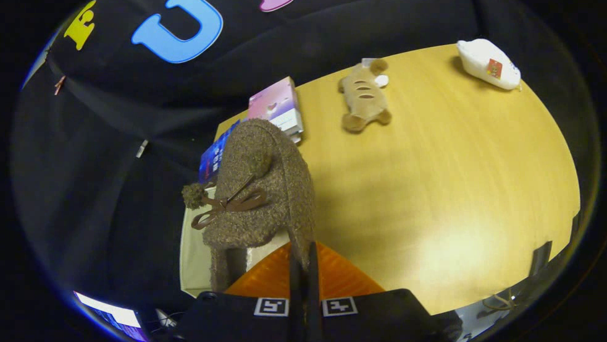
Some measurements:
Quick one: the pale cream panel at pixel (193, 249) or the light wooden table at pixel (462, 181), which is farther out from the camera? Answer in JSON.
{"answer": "pale cream panel"}
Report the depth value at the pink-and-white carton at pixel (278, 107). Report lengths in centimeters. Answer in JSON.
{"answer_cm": 53.1}
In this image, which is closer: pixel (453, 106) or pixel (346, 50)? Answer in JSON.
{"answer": "pixel (453, 106)"}
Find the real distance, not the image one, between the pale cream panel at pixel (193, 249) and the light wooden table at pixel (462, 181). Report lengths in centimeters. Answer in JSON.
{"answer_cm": 59.5}
